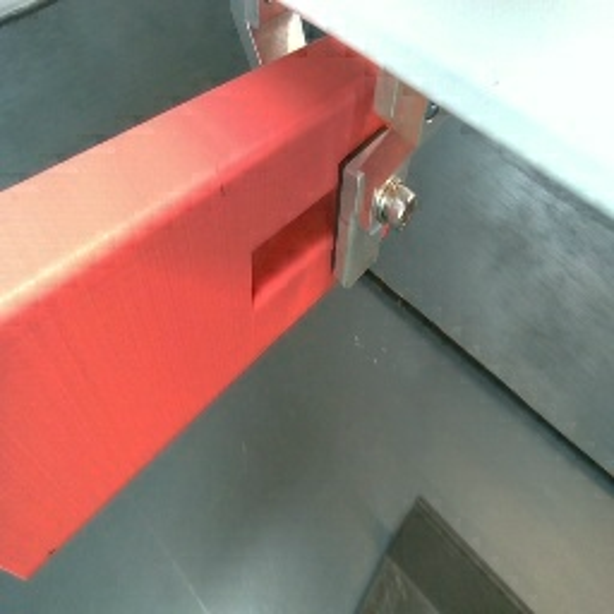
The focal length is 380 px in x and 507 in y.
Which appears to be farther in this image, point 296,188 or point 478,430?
point 478,430

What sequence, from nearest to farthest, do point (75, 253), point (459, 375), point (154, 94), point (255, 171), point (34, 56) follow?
point (75, 253), point (255, 171), point (34, 56), point (154, 94), point (459, 375)

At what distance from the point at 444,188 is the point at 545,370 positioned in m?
0.14

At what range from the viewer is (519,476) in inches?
11.59

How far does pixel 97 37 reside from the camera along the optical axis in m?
0.28

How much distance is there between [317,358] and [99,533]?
194mm

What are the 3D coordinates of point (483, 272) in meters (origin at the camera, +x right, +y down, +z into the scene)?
(0.158, -0.024, 0.323)

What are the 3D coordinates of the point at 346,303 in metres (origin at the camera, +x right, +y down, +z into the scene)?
(0.045, -0.004, 0.361)

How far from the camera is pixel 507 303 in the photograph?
31.5cm

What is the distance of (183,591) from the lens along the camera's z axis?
25.4cm

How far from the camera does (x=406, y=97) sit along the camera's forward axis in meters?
0.12

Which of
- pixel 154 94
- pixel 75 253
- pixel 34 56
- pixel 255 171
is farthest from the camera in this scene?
pixel 154 94

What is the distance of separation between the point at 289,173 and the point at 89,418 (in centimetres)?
7.2

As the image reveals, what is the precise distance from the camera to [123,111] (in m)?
0.29

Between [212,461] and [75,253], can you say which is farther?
[212,461]

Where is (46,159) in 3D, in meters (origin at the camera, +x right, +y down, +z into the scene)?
(-0.179, -0.080, 0.264)

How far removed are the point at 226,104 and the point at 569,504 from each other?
330 millimetres

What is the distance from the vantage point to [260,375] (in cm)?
32.5

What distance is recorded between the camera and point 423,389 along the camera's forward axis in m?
0.32

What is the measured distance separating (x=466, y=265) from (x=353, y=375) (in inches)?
4.83

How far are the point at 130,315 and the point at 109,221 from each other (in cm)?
1.8

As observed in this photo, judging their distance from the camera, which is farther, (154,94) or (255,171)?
(154,94)

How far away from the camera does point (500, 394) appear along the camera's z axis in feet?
1.06
